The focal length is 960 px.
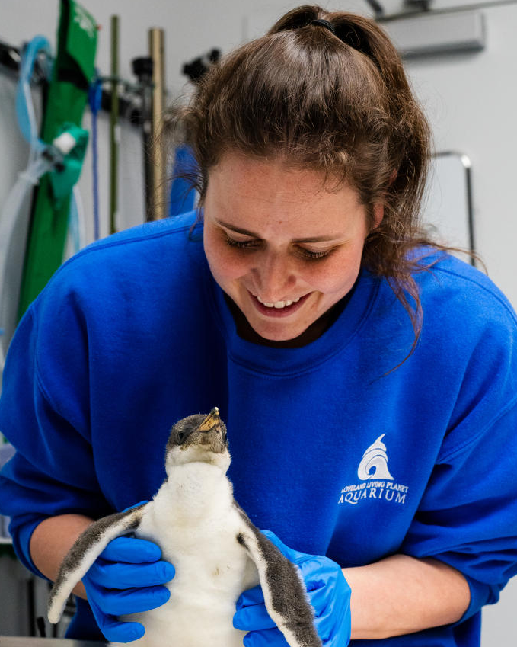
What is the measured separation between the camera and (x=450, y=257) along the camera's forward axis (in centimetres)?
137

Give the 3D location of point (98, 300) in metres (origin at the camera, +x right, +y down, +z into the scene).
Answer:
(-0.22, -0.03, 1.32)

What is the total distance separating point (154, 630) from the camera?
1044 mm

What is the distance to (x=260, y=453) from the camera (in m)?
1.27

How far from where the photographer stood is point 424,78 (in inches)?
133

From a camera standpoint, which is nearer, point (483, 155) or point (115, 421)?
point (115, 421)

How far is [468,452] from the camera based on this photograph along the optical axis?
4.17 ft

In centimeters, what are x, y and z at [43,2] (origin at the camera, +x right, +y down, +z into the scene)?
(-60, -89, 270)

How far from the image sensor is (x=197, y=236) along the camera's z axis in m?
1.39

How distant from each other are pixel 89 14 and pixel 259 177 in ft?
5.80

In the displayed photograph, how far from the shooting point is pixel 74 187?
8.14 feet

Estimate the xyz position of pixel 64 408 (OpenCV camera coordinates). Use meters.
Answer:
(-0.27, 0.12, 1.31)

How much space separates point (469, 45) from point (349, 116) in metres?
2.39

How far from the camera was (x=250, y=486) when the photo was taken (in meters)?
1.27

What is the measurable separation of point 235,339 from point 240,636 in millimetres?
401

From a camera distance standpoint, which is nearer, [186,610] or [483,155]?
[186,610]

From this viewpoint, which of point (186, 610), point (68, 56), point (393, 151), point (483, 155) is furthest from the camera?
point (483, 155)

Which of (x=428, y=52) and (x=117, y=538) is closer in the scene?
(x=117, y=538)

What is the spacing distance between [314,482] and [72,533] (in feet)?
1.07

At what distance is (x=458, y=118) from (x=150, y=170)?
3.80ft

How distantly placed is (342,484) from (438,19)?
248cm

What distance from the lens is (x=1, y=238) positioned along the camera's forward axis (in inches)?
90.7

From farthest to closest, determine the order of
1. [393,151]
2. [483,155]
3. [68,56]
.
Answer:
1. [483,155]
2. [68,56]
3. [393,151]
